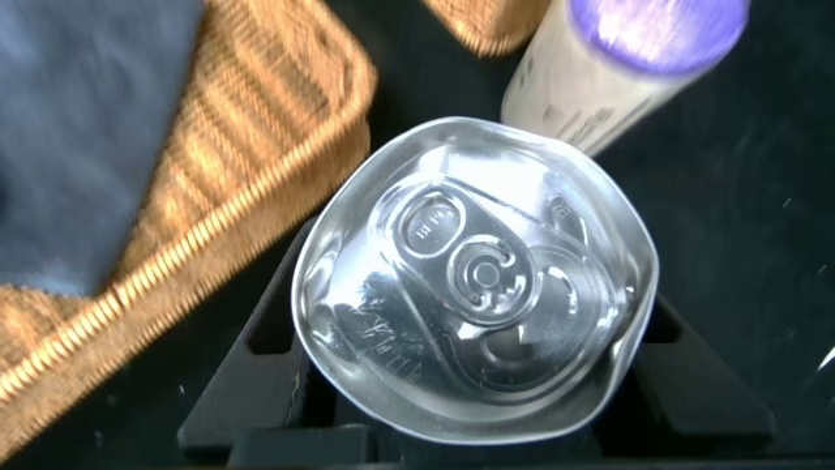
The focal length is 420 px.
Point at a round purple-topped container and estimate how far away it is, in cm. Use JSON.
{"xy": [668, 37], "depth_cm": 14.5}
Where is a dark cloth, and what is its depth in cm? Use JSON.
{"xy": [94, 52], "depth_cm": 19.9}
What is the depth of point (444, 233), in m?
0.08
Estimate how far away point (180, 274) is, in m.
0.19
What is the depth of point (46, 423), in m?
0.20
